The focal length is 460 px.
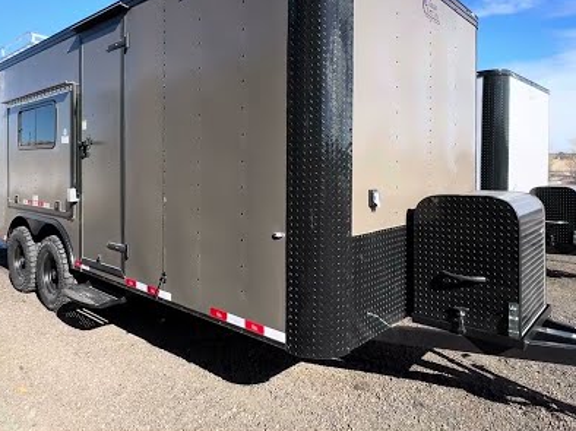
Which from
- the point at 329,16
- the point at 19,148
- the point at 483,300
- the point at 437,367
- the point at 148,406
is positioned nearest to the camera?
the point at 329,16

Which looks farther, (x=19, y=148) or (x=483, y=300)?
(x=19, y=148)

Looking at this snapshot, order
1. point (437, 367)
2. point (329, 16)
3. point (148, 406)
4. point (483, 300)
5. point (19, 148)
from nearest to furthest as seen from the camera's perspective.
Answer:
point (329, 16)
point (483, 300)
point (148, 406)
point (437, 367)
point (19, 148)

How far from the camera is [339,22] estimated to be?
2537 millimetres

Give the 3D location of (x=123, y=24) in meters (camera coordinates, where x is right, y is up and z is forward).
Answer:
(-1.48, 1.73, 3.92)

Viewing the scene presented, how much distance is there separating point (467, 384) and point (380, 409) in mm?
863

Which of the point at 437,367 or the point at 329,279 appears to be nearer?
the point at 329,279

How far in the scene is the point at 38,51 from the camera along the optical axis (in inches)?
210

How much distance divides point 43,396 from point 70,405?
307mm

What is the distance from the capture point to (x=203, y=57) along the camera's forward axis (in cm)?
315

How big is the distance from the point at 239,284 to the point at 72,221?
2.84 metres

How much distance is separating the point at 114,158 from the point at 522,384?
13.0 feet

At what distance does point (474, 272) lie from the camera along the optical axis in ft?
9.78

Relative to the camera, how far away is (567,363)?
3051 millimetres

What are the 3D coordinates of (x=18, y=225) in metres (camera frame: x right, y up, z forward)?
(-3.81, -0.14, 6.31)

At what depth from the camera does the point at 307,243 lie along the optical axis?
2671 mm

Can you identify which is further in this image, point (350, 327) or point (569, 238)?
point (569, 238)

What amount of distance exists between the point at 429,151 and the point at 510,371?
206cm

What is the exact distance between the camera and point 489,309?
2.95 meters

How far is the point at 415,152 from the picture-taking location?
11.3ft

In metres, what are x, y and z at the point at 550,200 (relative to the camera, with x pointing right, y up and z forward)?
(3.90, 0.25, 7.15)

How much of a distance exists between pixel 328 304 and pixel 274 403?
1286 millimetres

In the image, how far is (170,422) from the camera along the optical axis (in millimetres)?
3298
